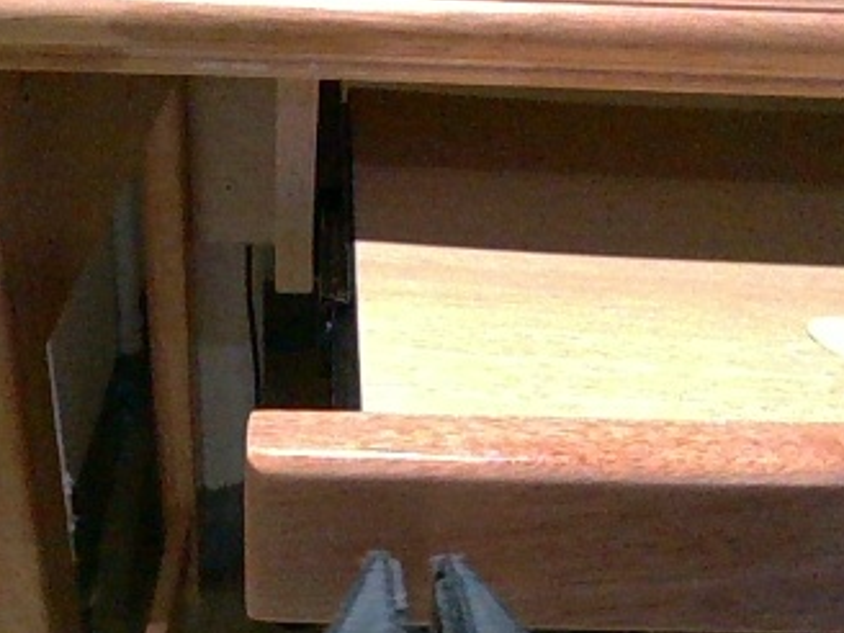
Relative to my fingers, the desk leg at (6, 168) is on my left.
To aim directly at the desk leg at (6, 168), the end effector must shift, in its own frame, down.
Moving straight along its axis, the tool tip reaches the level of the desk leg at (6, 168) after 0.260 metres.
